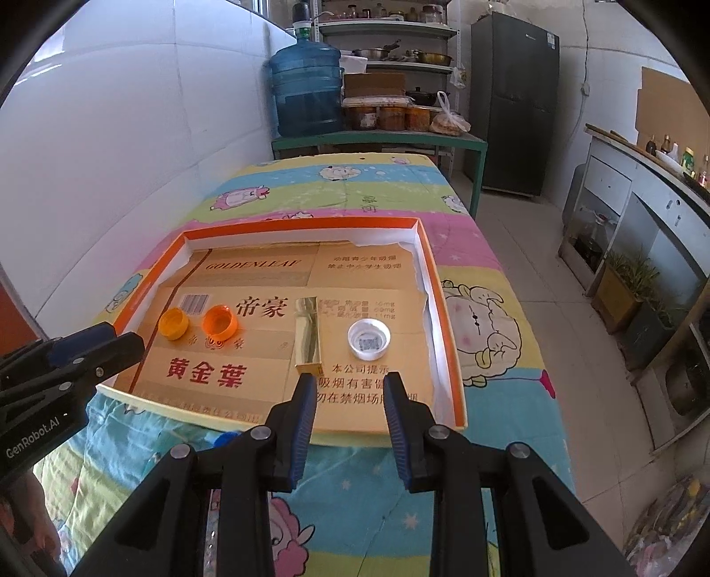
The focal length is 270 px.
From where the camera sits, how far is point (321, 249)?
29.8cm

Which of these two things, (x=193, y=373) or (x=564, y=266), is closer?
(x=193, y=373)

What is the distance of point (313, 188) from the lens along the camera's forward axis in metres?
0.44

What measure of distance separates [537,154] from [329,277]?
2.17 metres

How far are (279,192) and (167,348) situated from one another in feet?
1.13

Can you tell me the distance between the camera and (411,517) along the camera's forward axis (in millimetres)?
120

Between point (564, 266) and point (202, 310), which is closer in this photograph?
point (202, 310)

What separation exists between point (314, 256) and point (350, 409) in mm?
173

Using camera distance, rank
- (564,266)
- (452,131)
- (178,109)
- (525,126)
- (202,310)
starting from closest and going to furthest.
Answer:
(202,310)
(178,109)
(452,131)
(564,266)
(525,126)

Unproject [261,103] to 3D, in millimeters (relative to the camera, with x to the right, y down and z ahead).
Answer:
(-311, -706, 695)

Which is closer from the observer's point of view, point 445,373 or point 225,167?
point 445,373

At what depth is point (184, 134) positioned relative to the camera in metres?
0.38

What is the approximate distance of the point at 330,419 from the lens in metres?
0.17

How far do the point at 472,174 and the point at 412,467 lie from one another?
2335 millimetres

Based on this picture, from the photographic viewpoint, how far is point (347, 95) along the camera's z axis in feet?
2.69

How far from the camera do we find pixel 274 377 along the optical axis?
0.19m

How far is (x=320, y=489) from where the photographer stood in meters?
0.13

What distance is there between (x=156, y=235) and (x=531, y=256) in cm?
149.6

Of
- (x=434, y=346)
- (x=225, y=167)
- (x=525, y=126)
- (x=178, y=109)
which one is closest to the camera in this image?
(x=434, y=346)

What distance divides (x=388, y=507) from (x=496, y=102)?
6.889 feet

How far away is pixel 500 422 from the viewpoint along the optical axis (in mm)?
155

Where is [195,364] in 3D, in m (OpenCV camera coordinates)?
(-0.130, 0.045, 0.196)

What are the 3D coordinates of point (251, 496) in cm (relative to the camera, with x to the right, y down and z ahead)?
(-2.4, 4.5, 5.1)
